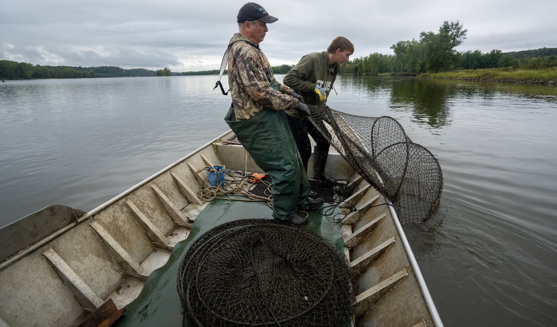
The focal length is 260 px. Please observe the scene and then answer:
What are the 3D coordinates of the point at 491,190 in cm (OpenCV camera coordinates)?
(450, 57, 546)

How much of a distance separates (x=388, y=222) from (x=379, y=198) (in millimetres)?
577

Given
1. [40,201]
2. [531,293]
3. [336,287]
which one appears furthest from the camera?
[40,201]

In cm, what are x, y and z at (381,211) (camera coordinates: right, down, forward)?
(124, 57, 309)

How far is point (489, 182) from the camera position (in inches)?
229

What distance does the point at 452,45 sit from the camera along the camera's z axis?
56812mm

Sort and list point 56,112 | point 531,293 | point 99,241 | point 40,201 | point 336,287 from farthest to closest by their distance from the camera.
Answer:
point 56,112 → point 40,201 → point 531,293 → point 99,241 → point 336,287

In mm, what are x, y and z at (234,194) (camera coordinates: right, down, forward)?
(-696, 500, 4133)

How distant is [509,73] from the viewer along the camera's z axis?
3344 cm

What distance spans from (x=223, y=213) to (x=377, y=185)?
2.08 meters

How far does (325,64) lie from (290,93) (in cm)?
110

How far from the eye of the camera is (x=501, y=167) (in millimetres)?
6562

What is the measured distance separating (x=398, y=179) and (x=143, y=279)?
371 centimetres

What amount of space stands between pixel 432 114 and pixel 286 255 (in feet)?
48.5

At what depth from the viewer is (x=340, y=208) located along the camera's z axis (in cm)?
376

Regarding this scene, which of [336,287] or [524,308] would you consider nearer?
[336,287]

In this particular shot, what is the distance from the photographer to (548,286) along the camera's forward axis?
3252 mm

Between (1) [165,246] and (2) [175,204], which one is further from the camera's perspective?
(2) [175,204]

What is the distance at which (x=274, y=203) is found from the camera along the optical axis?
3.02 metres

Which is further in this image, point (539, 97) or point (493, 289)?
point (539, 97)

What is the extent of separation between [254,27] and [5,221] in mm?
6691

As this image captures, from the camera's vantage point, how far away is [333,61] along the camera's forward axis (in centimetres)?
376

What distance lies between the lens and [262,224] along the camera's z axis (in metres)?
2.77
